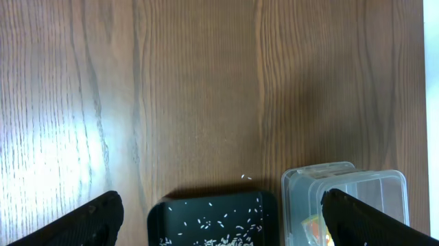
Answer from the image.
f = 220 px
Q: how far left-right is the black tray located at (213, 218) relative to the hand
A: Left by 0.011 m
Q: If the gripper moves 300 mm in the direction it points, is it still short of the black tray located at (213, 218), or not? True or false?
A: False
